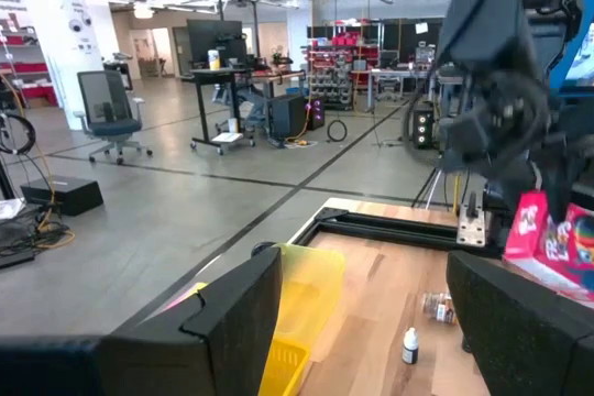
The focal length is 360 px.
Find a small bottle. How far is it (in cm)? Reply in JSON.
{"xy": [411, 337], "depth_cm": 43.4}
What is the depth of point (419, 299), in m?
0.552
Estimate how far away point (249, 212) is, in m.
2.802
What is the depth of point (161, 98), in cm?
609.5
